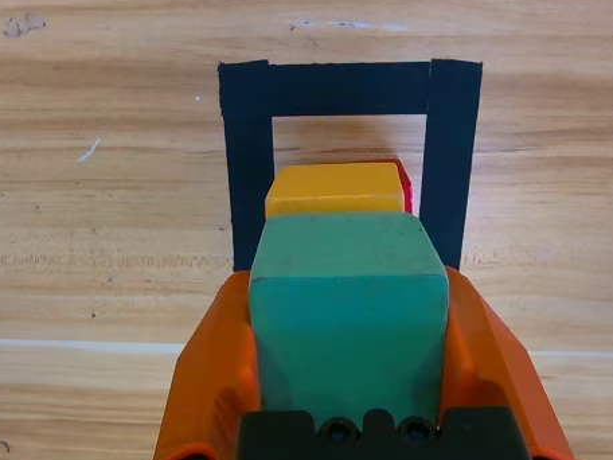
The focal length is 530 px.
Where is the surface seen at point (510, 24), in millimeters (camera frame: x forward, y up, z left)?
(201, 77, -77)

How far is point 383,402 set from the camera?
0.398 feet

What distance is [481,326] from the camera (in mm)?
113

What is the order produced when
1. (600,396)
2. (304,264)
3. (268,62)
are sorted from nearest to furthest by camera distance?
(304,264) < (268,62) < (600,396)

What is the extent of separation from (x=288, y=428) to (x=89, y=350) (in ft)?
0.72

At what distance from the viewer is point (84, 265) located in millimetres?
248

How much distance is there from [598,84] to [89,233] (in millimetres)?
224

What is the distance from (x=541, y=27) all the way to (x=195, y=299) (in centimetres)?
18.5

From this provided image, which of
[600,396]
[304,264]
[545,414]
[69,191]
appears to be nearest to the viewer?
[545,414]

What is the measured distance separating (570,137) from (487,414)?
0.17 meters

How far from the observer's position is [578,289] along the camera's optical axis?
23.7 centimetres

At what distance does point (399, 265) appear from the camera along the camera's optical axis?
11.6 centimetres

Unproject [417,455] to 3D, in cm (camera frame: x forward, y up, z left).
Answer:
(7.3, -3.2, -1.6)

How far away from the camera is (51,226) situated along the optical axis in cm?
24.2

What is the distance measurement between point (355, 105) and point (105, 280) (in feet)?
0.46

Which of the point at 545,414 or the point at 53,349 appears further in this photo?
the point at 53,349

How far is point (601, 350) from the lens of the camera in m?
0.25

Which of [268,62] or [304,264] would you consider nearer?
[304,264]

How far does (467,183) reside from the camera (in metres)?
0.22

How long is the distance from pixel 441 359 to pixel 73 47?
187 mm

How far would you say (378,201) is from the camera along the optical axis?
14.8 cm

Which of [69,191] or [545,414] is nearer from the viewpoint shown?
[545,414]

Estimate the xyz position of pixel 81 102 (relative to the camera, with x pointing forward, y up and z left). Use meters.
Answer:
(0.222, 0.053, 0.093)
